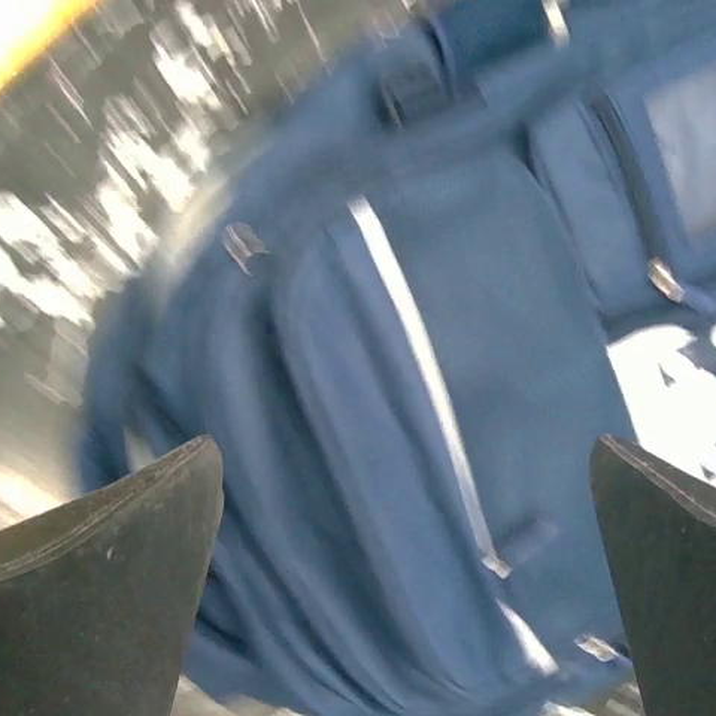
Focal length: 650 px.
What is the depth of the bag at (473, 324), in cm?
31.9
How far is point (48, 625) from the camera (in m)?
0.076
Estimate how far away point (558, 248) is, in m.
0.313
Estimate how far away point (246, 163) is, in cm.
28.4
